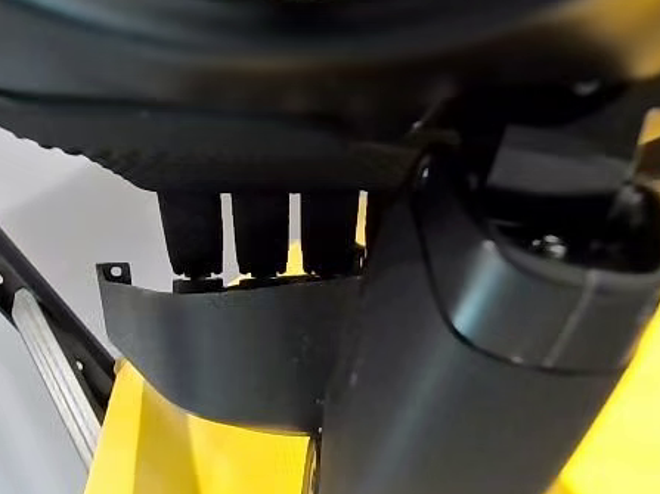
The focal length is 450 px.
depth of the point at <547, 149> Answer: The depth is 0.054 meters.
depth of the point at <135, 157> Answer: The depth is 0.073 meters.
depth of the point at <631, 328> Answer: The depth is 0.053 meters.
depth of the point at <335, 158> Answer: The depth is 0.068 meters.
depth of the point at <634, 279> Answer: The depth is 0.050 meters.
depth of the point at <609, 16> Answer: The depth is 0.047 meters.
